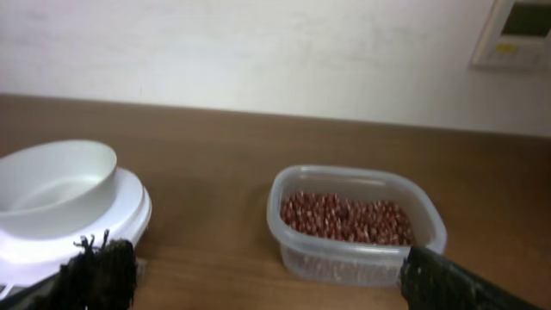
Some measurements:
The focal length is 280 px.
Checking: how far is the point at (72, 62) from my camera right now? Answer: 24.0 in
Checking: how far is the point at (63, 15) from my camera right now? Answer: 22.1 in
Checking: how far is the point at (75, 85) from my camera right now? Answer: 25.0 in
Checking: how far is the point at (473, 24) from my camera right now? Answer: 20.2 in
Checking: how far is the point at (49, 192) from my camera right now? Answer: 12.2 in
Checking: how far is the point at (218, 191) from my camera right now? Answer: 15.4 in
